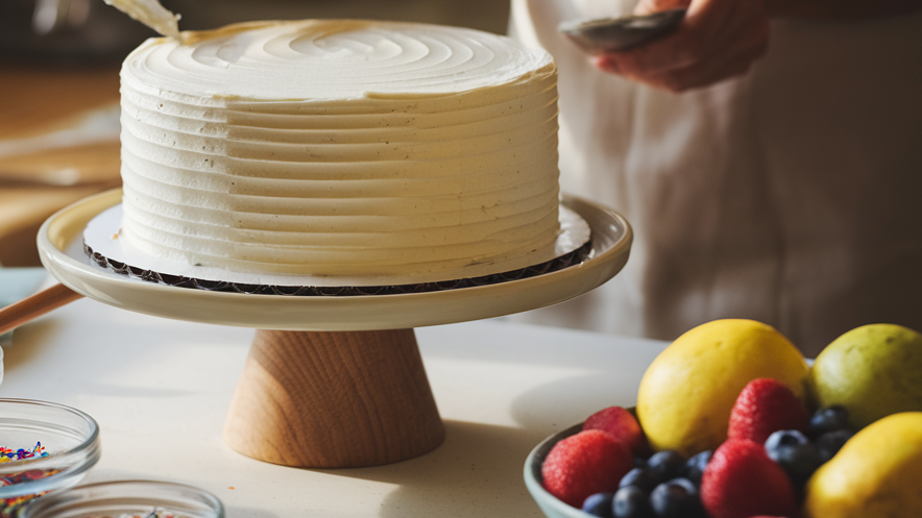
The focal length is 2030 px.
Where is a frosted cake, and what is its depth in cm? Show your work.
Pixel: (338, 153)
Edge pixels: (123, 153), (553, 153)
Apparent size = 553 − 123 = 430 px
Real size ≈ 20.6 cm
Distance from the camera = focal length × real size / apparent size = 2030 × 20.6 / 430 = 97.3 cm
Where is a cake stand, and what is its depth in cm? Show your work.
Pixel: (330, 345)
Edge pixels: (43, 263), (610, 278)
Apparent size = √((610 − 43)² + (278 − 263)²) = 567 px
Real size ≈ 28.3 cm
Distance from the camera = focal length × real size / apparent size = 2030 × 28.3 / 567 = 101.3 cm
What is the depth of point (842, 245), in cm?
136.7
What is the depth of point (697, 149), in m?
1.38
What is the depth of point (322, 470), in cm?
101.2
